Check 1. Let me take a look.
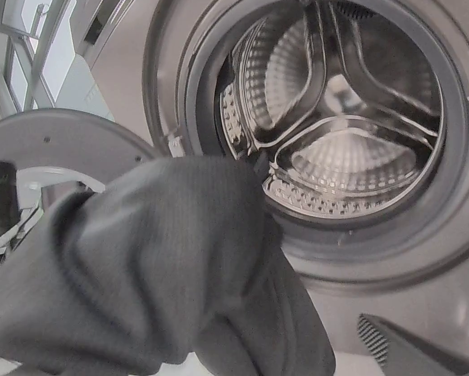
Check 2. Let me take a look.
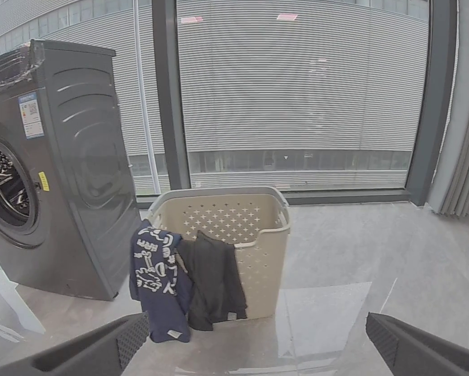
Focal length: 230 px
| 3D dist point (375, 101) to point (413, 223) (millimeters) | 722 |
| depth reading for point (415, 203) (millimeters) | 1255 |
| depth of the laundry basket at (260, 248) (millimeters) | 543 |
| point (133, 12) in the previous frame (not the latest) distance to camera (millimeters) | 245 |
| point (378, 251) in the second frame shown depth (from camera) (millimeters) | 907 |
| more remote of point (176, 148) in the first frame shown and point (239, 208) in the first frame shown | point (176, 148) in the first frame shown |
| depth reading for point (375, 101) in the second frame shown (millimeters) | 1153 |
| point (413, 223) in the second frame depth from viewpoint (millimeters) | 1075 |
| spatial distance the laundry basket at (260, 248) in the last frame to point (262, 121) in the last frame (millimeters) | 865 |
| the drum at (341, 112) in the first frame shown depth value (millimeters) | 453 |
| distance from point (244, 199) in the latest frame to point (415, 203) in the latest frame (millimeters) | 1239 |
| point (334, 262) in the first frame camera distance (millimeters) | 289 |
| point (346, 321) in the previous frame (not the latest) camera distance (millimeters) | 332 |
